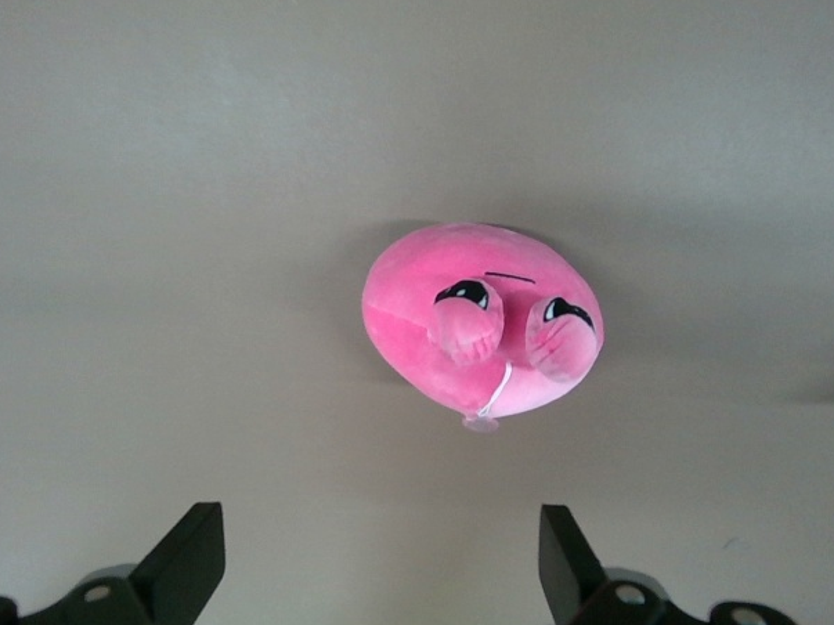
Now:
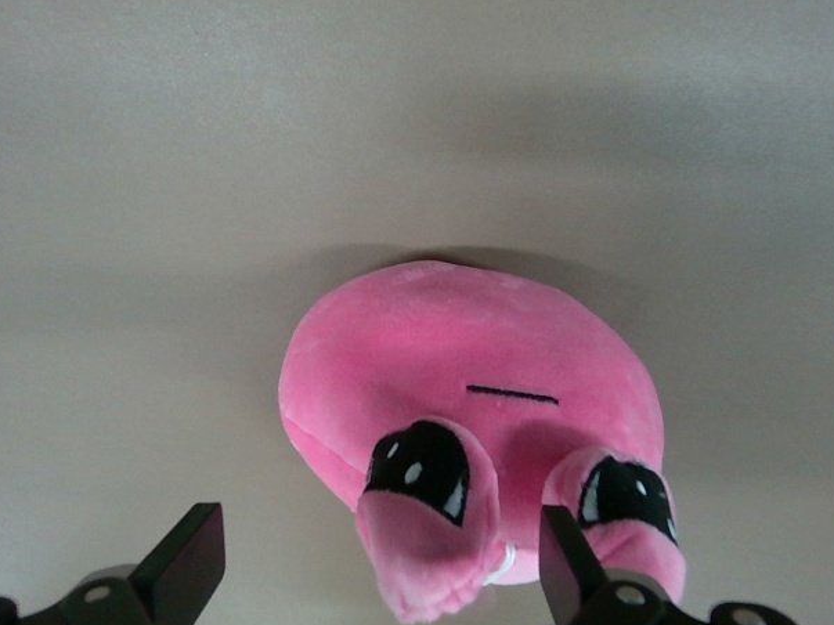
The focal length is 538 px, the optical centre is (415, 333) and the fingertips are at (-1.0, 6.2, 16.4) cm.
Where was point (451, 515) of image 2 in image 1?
[481, 306]
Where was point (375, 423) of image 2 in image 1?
[432, 297]
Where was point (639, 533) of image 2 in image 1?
[571, 319]
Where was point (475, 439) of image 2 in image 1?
[490, 286]
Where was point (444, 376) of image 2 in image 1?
[472, 267]
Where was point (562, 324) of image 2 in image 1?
[539, 250]
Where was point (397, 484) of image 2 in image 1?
[453, 295]
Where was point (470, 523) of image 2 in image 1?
[490, 312]
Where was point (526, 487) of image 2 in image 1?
[517, 324]
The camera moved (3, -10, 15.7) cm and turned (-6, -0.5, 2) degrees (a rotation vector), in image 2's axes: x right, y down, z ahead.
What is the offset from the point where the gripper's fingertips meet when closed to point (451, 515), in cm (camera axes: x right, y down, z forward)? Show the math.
Match in image 1: (481, 306)
Lens distortion: small
Corrected for the turn = (481, 306) rotated by (6, 0.5, -2) degrees = (485, 247)
Shift in y = 247 - 515 = -268 px
Pixels from centre = 247 - 333 = -86 px
Depth = (focal length × move down - pixels from centre × move ahead) / shift = (538 × (-10) - (-86) × 15.7) / (-268) = (-5380 - (-1350.2)) / (-268) = -4029.8 / (-268) = 15.0 cm
Right of the camera = (x - centre x) × depth / focal length = (451 - 415) × 15.0 / 538 = 1.0 cm
Down from the camera = (y - centre y) × depth / focal length = (515 - 333) × 15.0 / 538 = 5.1 cm
Offset = (right, down, depth) - fingertips = (1.0, 5.1, 15.0) - (-1.0, 6.2, 16.4) = (2.0, -1.1, -1.4) cm
Between the fingers? maybe
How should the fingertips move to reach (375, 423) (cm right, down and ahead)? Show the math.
Match in image 1: (432, 297)
Lens distortion: small
Corrected for the turn = (432, 297) rotated by (6, 0.5, -2) degrees = (435, 239)
Shift in y = 239 - 423 = -184 px
Pixels from centre = 239 - 333 = -94 px
Depth = (focal length × move down - pixels from centre × move ahead) / shift = (538 × (-10) - (-94) × 15.7) / (-184) = (-5380 - (-1475.8)) / (-184) = -3904.2 / (-184) = 21.2 cm
Right of the camera = (x - centre x) × depth / focal length = (375 - 415) × 21.2 / 538 = -1.6 cm
Down from the camera = (y - centre y) × depth / focal length = (423 - 333) × 21.2 / 538 = 3.5 cm
Offset = (right, down, depth) - fingertips = (-1.6, 3.5, 21.2) - (-1.0, 6.2, 16.4) = (-0.6, -2.7, 4.8) cm
Between the fingers? no
